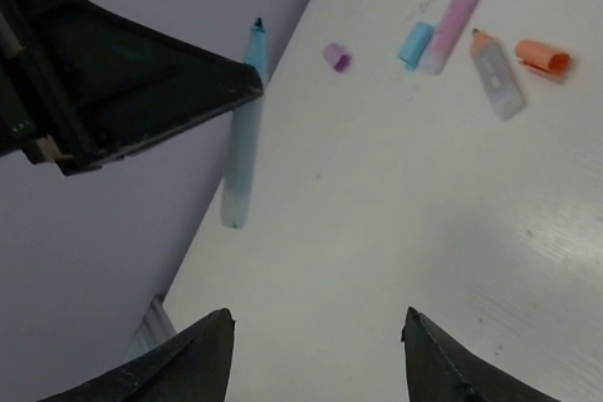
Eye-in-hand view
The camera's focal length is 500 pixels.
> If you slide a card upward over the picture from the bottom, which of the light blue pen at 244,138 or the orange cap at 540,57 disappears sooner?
The light blue pen.
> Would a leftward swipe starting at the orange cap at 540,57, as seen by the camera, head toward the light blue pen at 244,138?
Yes.
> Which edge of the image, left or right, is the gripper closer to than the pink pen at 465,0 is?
Left.
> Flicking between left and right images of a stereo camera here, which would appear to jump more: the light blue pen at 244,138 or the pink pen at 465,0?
The light blue pen.
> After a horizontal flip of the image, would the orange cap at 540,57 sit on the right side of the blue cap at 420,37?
No.
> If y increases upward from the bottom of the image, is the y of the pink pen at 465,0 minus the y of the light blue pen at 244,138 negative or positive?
Positive.
